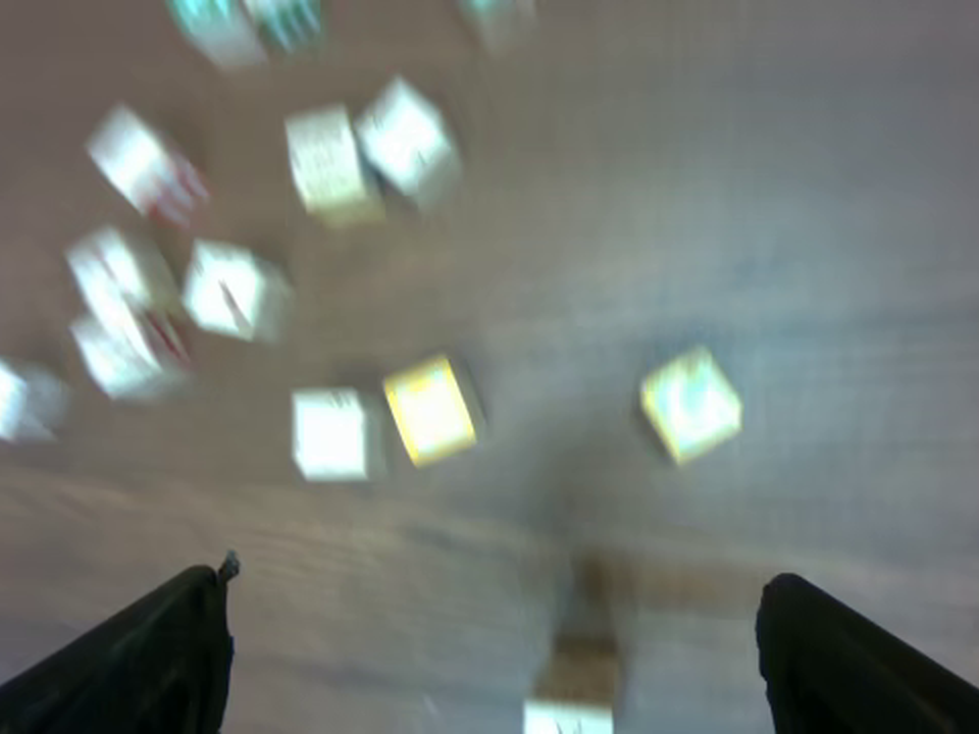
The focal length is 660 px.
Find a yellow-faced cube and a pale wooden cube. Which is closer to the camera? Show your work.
Yellow-faced cube: at (690, 398), depth ≈ 25.6 cm
Pale wooden cube: at (1, 394), depth ≈ 31.8 cm
Depths: 25.6 < 31.8
Answer: yellow-faced cube
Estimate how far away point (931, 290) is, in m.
0.271
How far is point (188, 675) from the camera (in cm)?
8.9
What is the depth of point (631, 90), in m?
0.305
